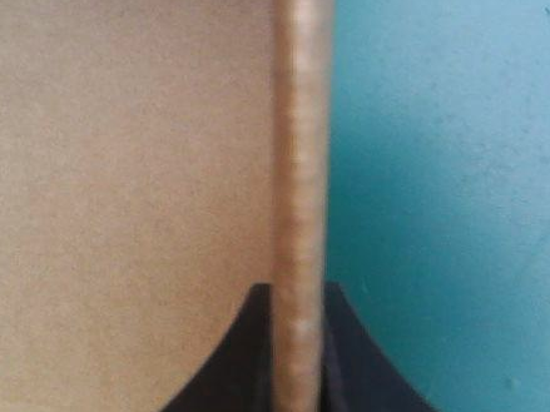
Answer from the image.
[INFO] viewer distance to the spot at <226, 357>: 92 millimetres.
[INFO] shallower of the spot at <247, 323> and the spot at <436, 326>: The spot at <247, 323>.
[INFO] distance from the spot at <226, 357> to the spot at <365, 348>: 21 millimetres.
